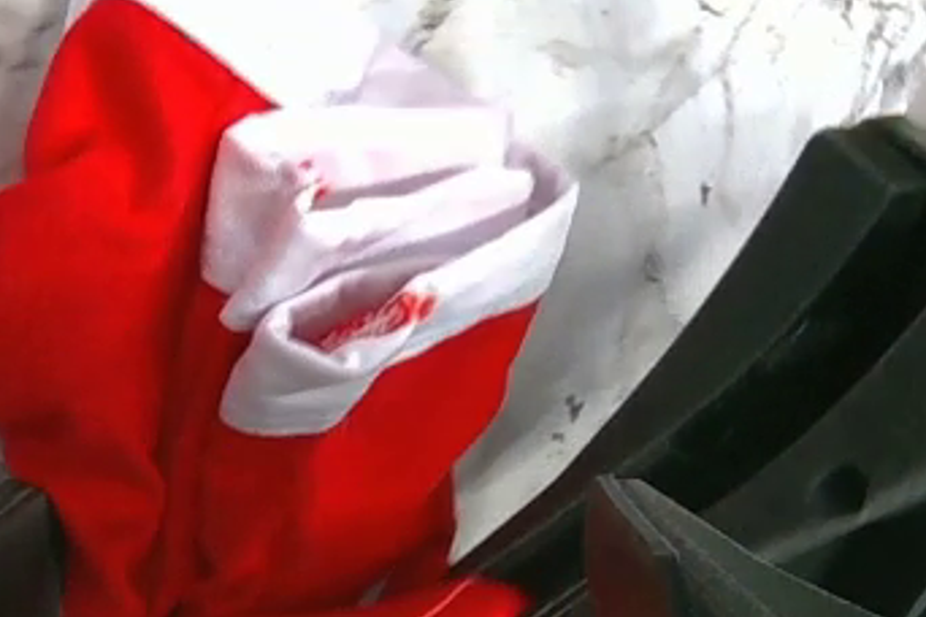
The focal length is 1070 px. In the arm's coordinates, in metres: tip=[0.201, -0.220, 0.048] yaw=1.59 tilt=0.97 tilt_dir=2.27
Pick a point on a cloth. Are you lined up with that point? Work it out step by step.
Cloth: pixel (234, 323)
Where the gripper would land if it went straight down: (249, 474)
Offset right in the image ≈ -0.002 m
Offset up in the image ≈ 0.024 m
Image right, in the arm's axes = (cos(yaw), sin(yaw)) = (cos(1.59), sin(1.59)) = (-0.019, 1.000)
Image up, in the arm's axes = (-sin(yaw), cos(yaw)) = (-1.000, -0.019)
Move = offset right × image right + offset up × image up = -0.002 × (-0.019, 1.000) + 0.024 × (-1.000, -0.019) = (-0.024, -0.002) m
Goal = tip + move = (0.201, -0.220) + (-0.024, -0.002) = (0.177, -0.222) m
Distance to move = √((-0.024)² + (-0.002)²) = 0.024 m
Lined up (within 0.02 m)? 0.024 ≥ 0.02, so no
